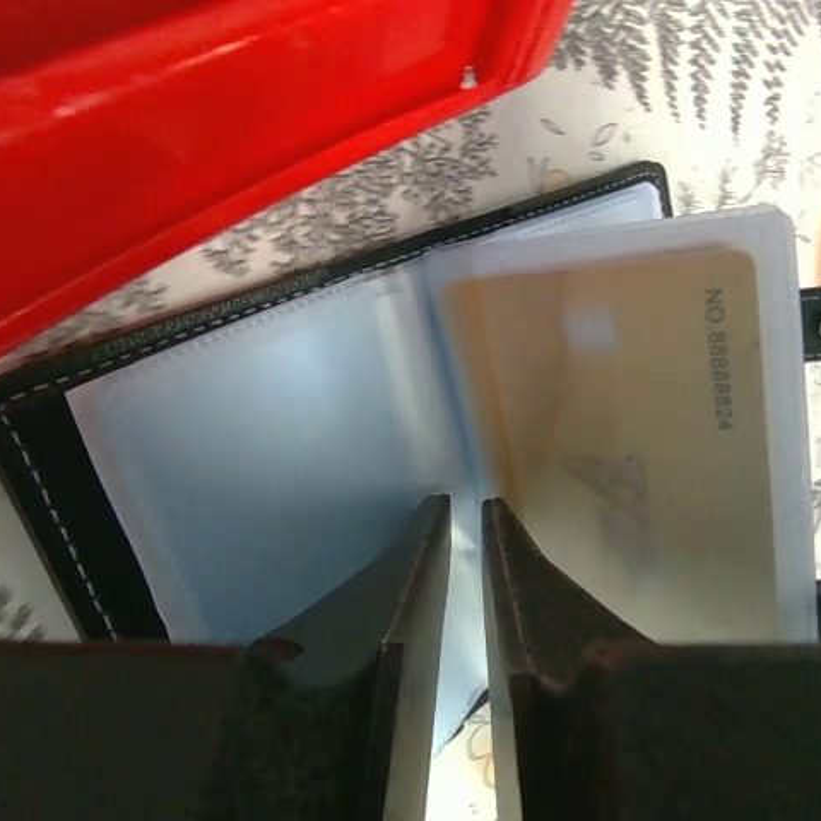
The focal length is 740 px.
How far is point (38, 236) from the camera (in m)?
0.070
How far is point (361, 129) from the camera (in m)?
0.097
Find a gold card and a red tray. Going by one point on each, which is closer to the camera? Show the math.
Gold card: pixel (609, 366), depth ~ 13.0 cm
Red tray: pixel (5, 146), depth ~ 6.3 cm
Compare the depths: 6.3 < 13.0
Answer: red tray
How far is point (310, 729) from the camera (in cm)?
4.4
